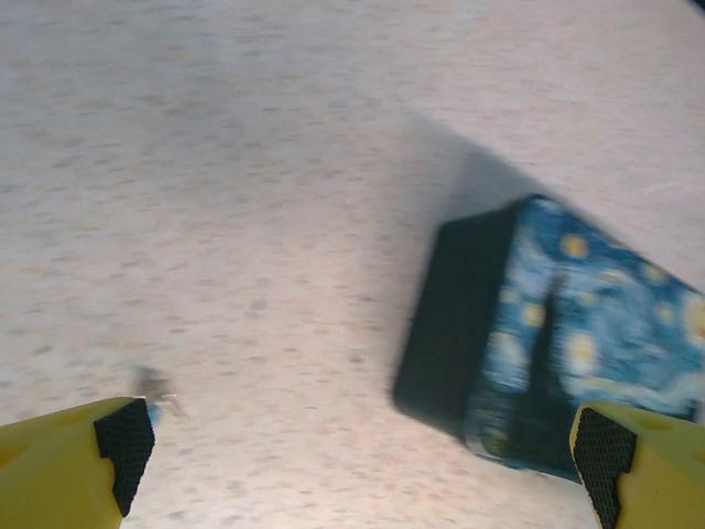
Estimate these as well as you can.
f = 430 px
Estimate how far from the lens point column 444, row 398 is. around 20.7 centimetres
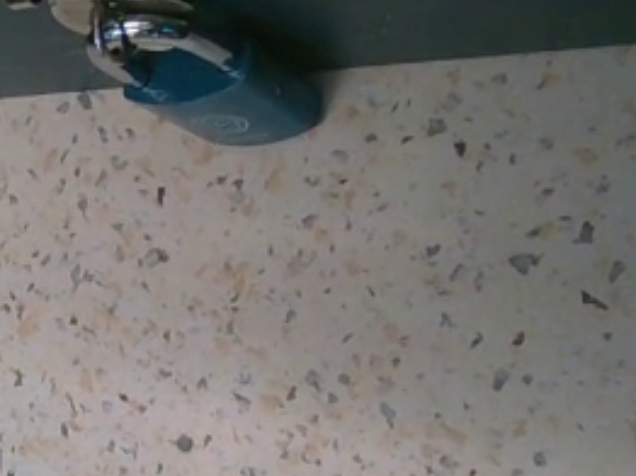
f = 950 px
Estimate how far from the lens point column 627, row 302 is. around 14.4 centimetres
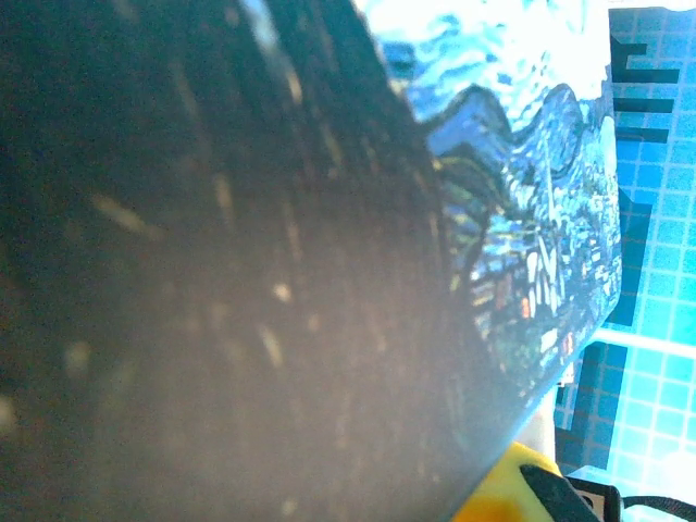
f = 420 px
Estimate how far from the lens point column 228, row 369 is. around 3.9 centimetres
